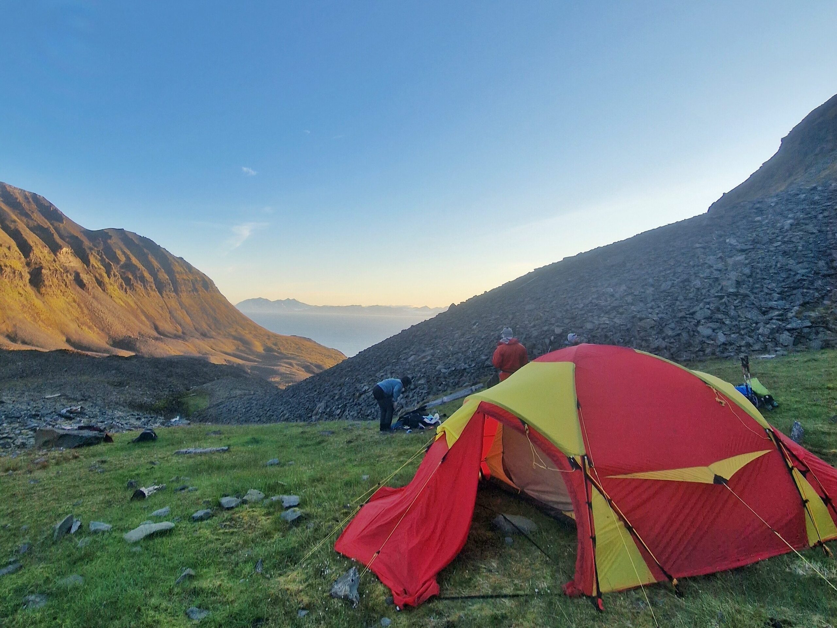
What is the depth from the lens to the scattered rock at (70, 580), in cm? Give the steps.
Edge pixels: (57, 583), (83, 578)
Physical size across the view: about 32.4 cm
Size in the image = sqrt((83 - 57)^2 + (583 - 578)^2) = 26 px
Focal length: about 380 px
Depth = focal length * physical size / size in the image = 380 * 32.4 / 26 = 473.5 cm
